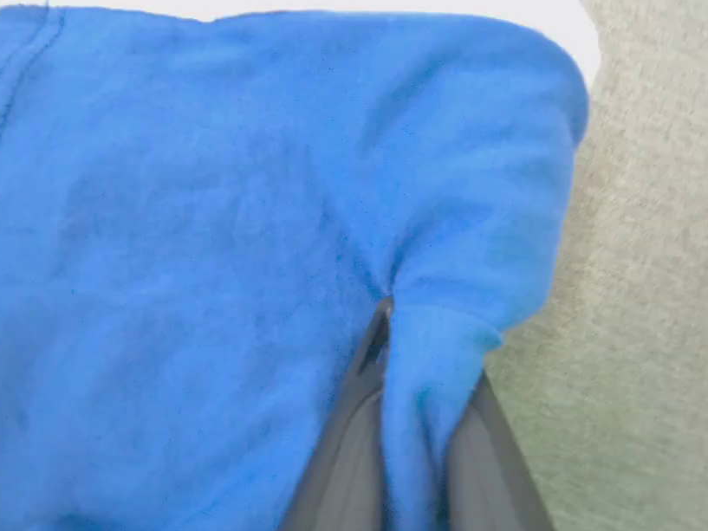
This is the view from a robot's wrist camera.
[INFO] distance camera to the point at [122, 338] (m): 0.135
[INFO] range the point at [51, 481] to the point at [677, 105] (m): 0.224
[INFO] depth reading for the point at [176, 229] (m): 0.143
[INFO] the point at [256, 70] depth (m): 0.138
[INFO] the point at [590, 427] camera depth (m): 0.111
